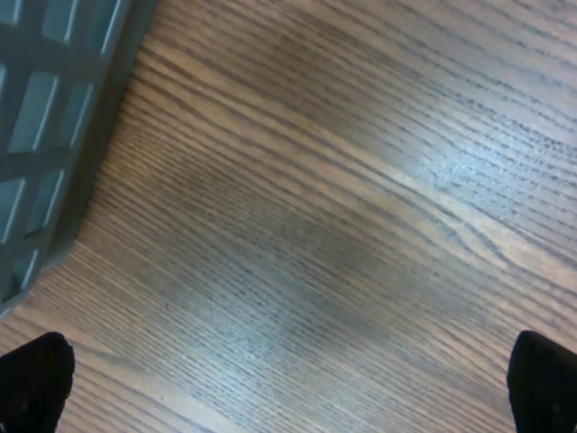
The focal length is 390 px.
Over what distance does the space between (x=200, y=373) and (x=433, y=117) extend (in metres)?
0.18

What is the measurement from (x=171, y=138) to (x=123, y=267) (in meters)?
0.07

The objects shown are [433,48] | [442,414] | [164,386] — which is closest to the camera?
[433,48]

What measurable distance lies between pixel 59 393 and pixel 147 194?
12.5 centimetres

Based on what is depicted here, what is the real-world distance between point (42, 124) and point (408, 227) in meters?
0.15

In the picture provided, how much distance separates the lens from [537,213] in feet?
0.57

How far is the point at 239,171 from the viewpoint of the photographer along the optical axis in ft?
0.62

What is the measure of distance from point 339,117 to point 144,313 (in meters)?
0.15

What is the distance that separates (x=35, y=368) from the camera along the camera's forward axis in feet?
0.26

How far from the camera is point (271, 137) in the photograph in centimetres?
18.6

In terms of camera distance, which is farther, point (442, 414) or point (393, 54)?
point (442, 414)

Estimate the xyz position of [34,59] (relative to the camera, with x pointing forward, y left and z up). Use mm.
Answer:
(112, 74, 46)

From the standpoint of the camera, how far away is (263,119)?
185 millimetres

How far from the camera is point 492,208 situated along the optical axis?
0.18m

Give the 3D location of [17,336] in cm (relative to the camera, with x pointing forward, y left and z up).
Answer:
(22.8, 16.2, -7.2)

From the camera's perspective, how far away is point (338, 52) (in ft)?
0.57

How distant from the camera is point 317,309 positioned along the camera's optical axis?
19.6 centimetres

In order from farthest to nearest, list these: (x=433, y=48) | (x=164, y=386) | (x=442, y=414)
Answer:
(x=164, y=386)
(x=442, y=414)
(x=433, y=48)

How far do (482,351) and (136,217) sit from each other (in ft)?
0.61

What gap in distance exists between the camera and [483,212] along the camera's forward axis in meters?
0.18

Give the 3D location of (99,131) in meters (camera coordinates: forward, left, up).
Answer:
(0.182, 0.089, 0.040)

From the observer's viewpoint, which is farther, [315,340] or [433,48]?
[315,340]
